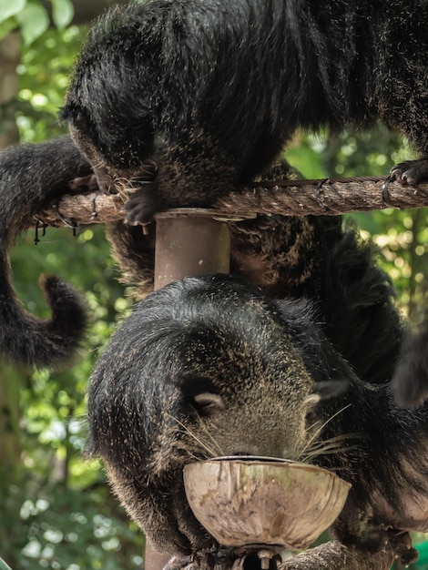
[INFO] the black animal at (247,406) real width: 1 ft
[INFO] farther item, the black animal at (247,406) vs the rusty metal post at (180,260): the rusty metal post
[INFO] the dark furry animal at (302,276) camera range: 5 ft
